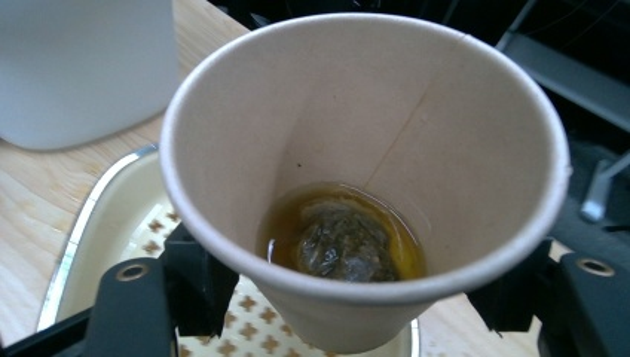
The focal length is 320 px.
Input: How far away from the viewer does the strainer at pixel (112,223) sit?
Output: 0.5 ft.
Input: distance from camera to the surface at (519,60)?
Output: 5.4 ft.
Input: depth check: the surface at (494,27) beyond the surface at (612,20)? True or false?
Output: True.
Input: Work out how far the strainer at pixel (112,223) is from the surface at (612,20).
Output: 6.6 ft.
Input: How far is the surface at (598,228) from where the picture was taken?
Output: 4.2 ft.
